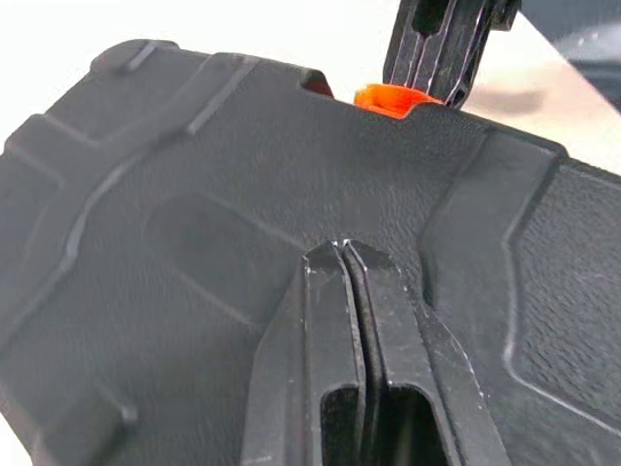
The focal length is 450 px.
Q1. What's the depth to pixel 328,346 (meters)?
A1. Approximately 0.065 m.

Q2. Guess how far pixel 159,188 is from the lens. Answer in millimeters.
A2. About 168 mm.

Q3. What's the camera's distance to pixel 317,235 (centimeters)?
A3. 14.0 cm or so.

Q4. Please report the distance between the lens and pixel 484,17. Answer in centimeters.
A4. Roughly 14.9 cm.

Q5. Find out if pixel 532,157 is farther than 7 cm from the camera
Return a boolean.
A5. true

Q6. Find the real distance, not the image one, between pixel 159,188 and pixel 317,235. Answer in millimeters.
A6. Straight line: 67 mm.

